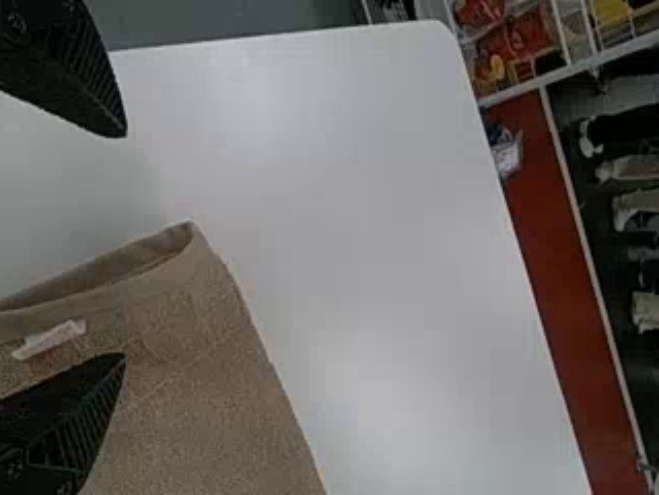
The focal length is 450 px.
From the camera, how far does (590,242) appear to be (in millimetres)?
3088

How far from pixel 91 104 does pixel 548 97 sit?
10.691 ft

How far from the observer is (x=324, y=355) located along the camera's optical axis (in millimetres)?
328

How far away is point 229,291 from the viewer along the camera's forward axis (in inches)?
9.76

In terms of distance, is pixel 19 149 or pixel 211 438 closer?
pixel 19 149

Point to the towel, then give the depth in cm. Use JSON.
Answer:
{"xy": [204, 411], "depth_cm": 23.9}

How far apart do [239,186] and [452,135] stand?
27.4 centimetres

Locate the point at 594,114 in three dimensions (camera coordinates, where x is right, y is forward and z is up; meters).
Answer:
(1.977, 3.448, 0.997)

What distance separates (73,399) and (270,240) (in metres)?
0.183

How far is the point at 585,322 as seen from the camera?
2933 millimetres

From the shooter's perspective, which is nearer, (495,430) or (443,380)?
(443,380)

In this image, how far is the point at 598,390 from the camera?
294.2cm

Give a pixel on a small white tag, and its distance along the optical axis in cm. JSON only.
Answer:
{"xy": [50, 339], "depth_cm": 19.8}

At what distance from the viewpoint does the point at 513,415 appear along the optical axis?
0.502m

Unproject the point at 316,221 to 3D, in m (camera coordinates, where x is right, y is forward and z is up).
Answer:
(-0.011, 0.336, 0.019)

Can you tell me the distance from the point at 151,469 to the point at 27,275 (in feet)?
0.378

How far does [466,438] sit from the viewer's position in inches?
17.24

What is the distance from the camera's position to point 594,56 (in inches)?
46.94

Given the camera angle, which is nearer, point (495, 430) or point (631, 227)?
point (495, 430)
